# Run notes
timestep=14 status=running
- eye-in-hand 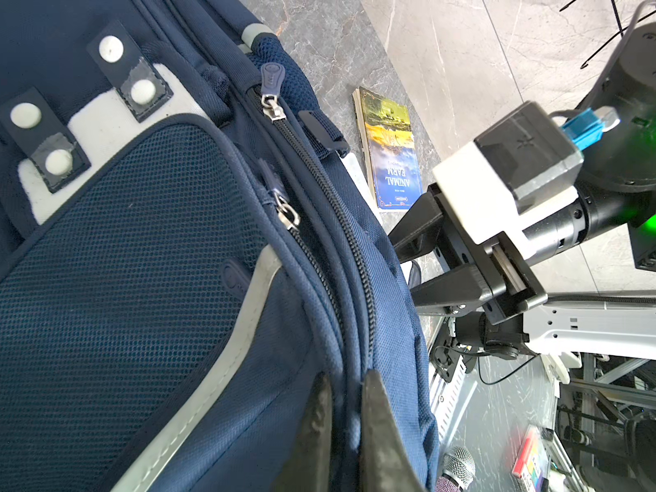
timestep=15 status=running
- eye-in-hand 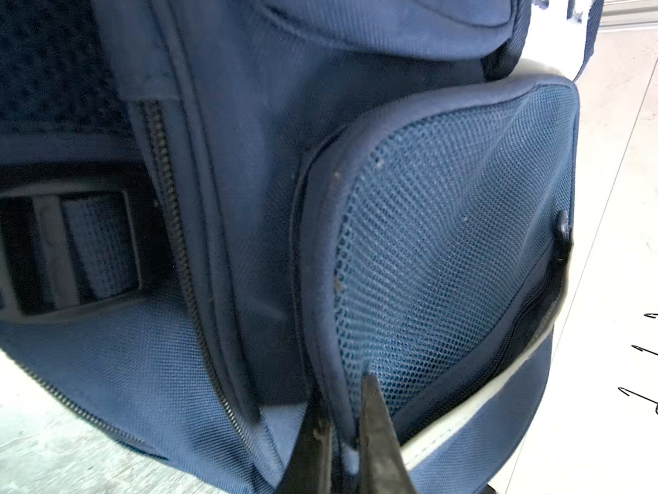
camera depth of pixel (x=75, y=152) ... 2.7 inches
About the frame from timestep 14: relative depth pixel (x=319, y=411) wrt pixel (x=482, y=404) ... -20.3 inches
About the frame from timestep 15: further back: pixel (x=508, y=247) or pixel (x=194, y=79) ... Pixel (x=508, y=247)
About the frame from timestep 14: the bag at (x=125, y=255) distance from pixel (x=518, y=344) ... 19.6 inches
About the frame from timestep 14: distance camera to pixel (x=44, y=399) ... 4.8 inches
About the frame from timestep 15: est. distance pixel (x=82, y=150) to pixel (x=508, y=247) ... 6.0 inches
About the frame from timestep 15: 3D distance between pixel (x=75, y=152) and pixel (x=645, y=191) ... 31.3 inches
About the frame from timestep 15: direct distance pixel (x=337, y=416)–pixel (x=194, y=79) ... 3.1 inches
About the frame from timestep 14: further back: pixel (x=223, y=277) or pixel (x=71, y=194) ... Pixel (x=71, y=194)
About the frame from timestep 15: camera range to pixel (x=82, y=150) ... 2.7 inches
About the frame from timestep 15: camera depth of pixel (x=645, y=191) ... 20.2 inches
